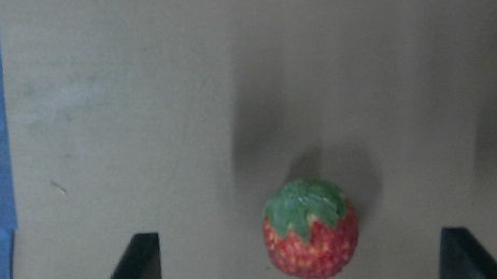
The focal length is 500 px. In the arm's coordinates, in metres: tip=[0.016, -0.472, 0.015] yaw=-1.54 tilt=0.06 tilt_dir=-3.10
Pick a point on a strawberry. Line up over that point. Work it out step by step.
Strawberry: at (309, 219)
Going straight down, the gripper lands at: (297, 245)
Offset right in the picture: about 0.003 m
Offset up in the picture: about 0.011 m
Picture right, in the arm's axes = (cos(yaw), sin(yaw)) = (cos(-1.54), sin(-1.54)) = (0.031, -1.000)
Picture up, in the arm's axes = (-sin(yaw), cos(yaw)) = (1.000, 0.031)
Move = offset right * picture right + offset up * picture up = 0.003 * (0.031, -1.000) + 0.011 * (1.000, 0.031) = (0.011, -0.003) m
New position = tip + move = (0.016, -0.472) + (0.011, -0.003) = (0.027, -0.475) m
Length of the move = sqrt(0.011^2 + (-0.003)^2) = 0.011 m
Lined up before the move (within 0.02 m)? 0.011 < 0.02, so yes
